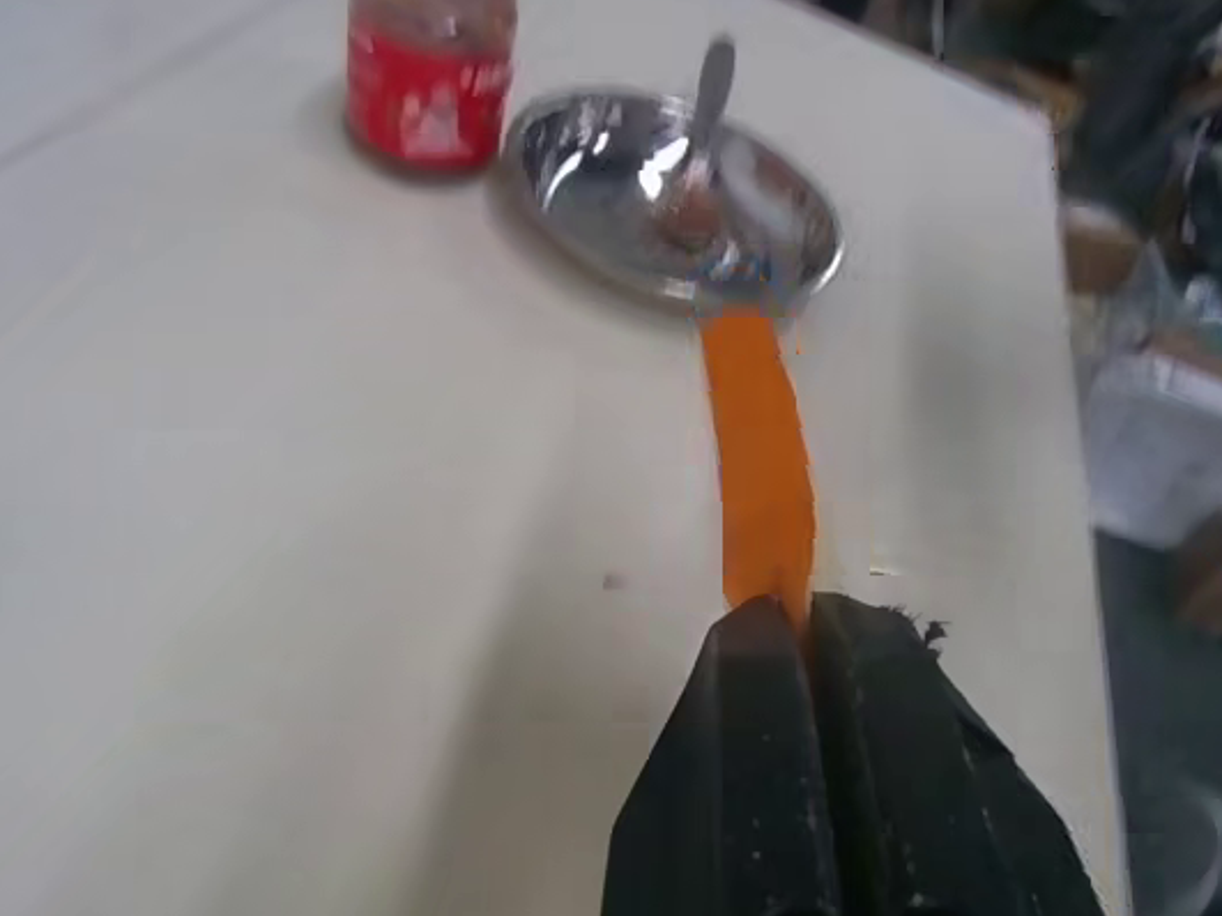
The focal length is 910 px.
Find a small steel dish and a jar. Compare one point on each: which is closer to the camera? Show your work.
Small steel dish: at (592, 157), depth ~ 39.3 cm
Jar: at (429, 44), depth ~ 32.2 cm
Comparison: 32.2 < 39.3
Answer: jar
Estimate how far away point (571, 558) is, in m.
0.27
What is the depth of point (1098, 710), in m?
0.30
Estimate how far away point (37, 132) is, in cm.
31.4
